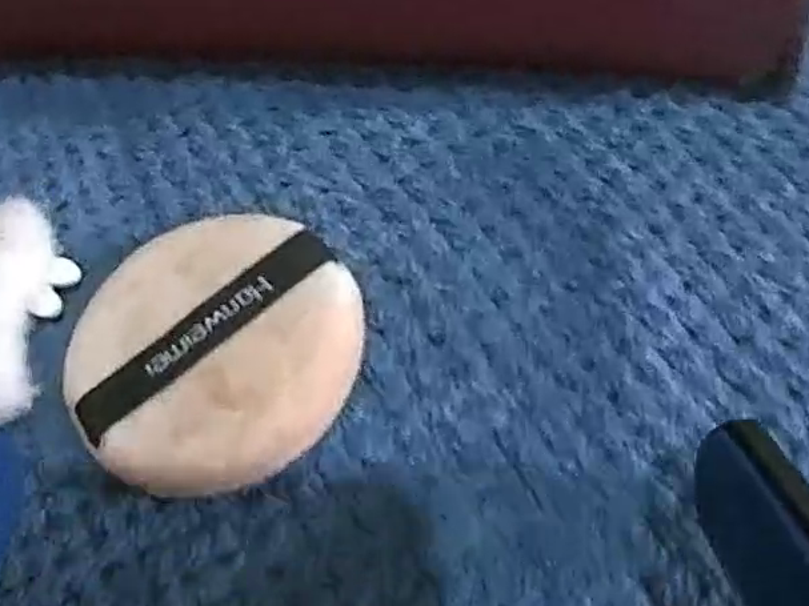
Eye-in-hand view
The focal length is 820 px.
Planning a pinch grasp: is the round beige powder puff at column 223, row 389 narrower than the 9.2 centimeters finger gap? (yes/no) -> Yes.
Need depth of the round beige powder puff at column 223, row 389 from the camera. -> About 12.7 centimeters.
